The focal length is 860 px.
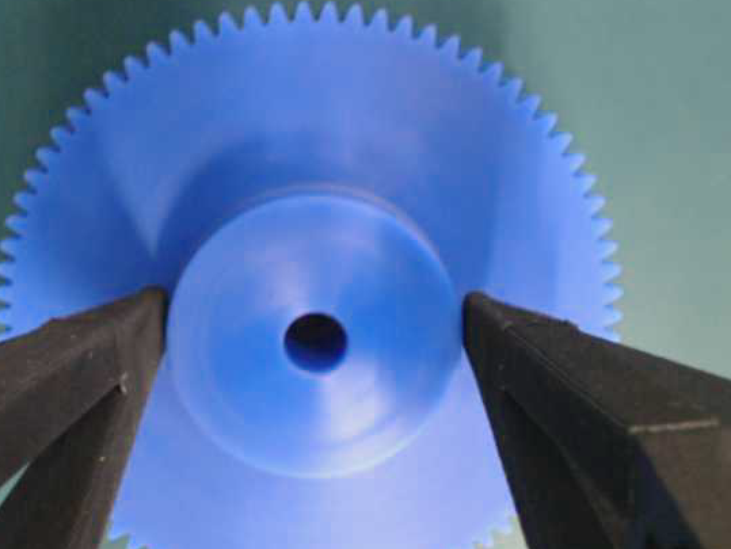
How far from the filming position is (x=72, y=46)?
0.548 feet

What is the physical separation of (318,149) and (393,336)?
36 millimetres

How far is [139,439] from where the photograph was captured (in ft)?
0.54

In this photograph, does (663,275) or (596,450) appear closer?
(596,450)

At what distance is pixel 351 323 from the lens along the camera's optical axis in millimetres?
151

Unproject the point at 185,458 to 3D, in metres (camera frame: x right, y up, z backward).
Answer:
(-0.035, -0.036, -0.166)

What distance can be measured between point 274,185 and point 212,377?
0.04 meters

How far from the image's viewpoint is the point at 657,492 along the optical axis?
0.09 metres

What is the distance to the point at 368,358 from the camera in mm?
154

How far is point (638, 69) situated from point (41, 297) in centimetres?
12.7

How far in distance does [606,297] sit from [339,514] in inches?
2.67

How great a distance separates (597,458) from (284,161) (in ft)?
0.25

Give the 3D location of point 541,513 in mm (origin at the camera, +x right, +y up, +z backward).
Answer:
(27, -36, -131)

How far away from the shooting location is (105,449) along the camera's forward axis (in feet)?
0.44

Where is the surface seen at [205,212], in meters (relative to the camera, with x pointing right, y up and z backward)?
(-0.028, 0.011, -0.152)

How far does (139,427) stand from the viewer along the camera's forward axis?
16.4 centimetres

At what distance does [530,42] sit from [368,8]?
34 mm

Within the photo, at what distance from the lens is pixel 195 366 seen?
0.496 ft

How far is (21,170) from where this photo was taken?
168mm

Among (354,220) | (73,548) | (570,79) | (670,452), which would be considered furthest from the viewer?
(570,79)

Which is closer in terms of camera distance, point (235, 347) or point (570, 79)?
point (235, 347)

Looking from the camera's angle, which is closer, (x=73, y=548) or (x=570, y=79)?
(x=73, y=548)

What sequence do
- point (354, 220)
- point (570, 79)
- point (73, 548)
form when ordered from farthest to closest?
point (570, 79), point (354, 220), point (73, 548)
